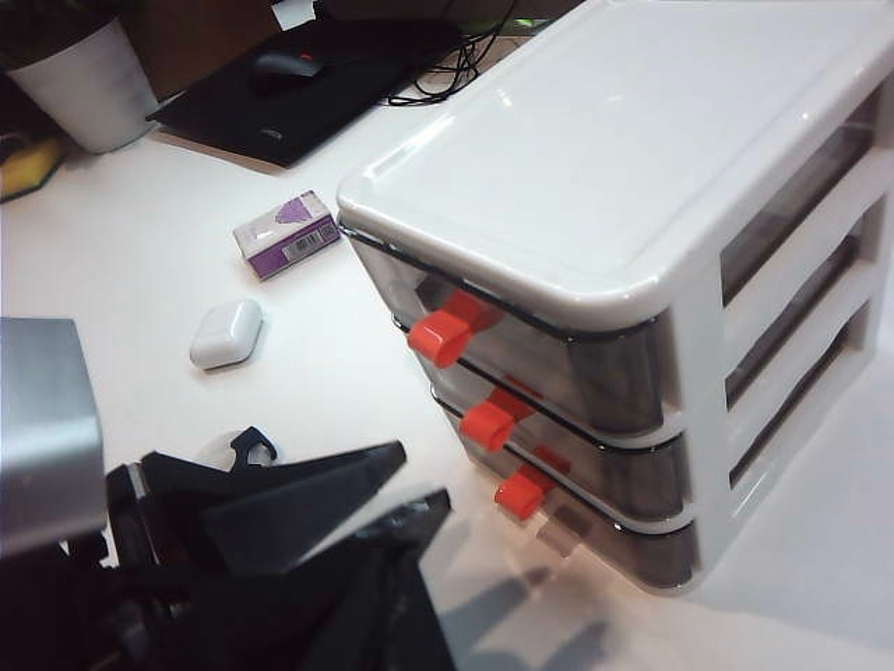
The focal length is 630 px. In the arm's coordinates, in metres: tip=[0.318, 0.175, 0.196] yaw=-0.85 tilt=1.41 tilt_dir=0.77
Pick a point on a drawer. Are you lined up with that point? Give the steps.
Drawer: at (601, 380)
Where the gripper would land if lowered vertically: below the image
Gap right in the image ≈ 0.037 m
Gap up in the image ≈ 0.070 m
Image right, in the arm's axes = (cos(yaw), sin(yaw)) = (cos(-0.85), sin(-0.85)) = (0.660, -0.751)
Image up, in the arm's axes = (-sin(yaw), cos(yaw)) = (0.751, 0.660)
Move = gap right * image right + gap up * image up = 0.037 * (0.660, -0.751) + 0.070 * (0.751, 0.660) = (0.077, 0.018) m
Goal = tip + move = (0.318, 0.175) + (0.077, 0.018) = (0.395, 0.193) m
Distance to move = sqrt(0.077^2 + 0.018^2) = 0.079 m
Lined up (within 0.02 m)? 0.079 >= 0.02, so no
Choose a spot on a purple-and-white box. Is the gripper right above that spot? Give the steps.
Purple-and-white box: at (294, 231)
Where the gripper would land if lowered vertically: below the image
Gap right in the image ≈ -0.168 m
Gap up in the image ≈ 0.379 m
Image right, in the arm's axes = (cos(yaw), sin(yaw)) = (cos(-0.85), sin(-0.85)) = (0.660, -0.751)
Image up, in the arm's axes = (-sin(yaw), cos(yaw)) = (0.751, 0.660)
Move = gap right * image right + gap up * image up = -0.168 * (0.660, -0.751) + 0.379 * (0.751, 0.660) = (0.174, 0.376) m
Goal = tip + move = (0.318, 0.175) + (0.174, 0.376) = (0.492, 0.551) m
Distance to move = sqrt(0.174^2 + 0.376^2) = 0.414 m
Lined up (within 0.02 m)? 0.414 >= 0.02, so no
